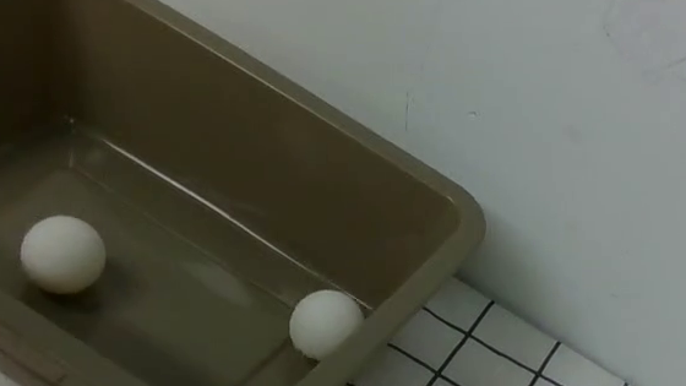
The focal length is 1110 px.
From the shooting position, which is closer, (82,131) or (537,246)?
(537,246)

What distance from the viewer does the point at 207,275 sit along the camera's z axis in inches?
25.45

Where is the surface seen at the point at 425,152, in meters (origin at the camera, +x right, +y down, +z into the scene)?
(0.048, -0.024, 0.660)

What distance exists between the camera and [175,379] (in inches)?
23.03

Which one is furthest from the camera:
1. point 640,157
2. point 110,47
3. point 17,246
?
point 110,47

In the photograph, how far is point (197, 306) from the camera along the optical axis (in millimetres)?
627

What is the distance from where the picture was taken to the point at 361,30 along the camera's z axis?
0.643 metres

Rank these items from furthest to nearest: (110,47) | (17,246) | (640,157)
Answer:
(110,47), (17,246), (640,157)

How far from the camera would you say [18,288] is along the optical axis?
613mm

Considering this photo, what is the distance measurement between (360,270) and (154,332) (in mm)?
123

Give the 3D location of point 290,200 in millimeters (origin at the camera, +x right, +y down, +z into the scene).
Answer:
(-30, 5, 665)

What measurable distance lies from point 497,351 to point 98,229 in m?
0.238

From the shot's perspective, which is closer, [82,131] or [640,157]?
[640,157]

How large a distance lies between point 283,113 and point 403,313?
0.163 m

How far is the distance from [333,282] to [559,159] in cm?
15.4

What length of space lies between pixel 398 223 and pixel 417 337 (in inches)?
2.83

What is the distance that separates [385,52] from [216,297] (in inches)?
6.58

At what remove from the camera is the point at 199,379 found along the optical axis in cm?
58.8

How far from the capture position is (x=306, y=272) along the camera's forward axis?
2.181 ft

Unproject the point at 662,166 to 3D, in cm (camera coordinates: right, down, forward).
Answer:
(16.7, -1.5, 57.2)

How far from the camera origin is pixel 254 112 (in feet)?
2.143

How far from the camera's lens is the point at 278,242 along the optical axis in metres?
0.676
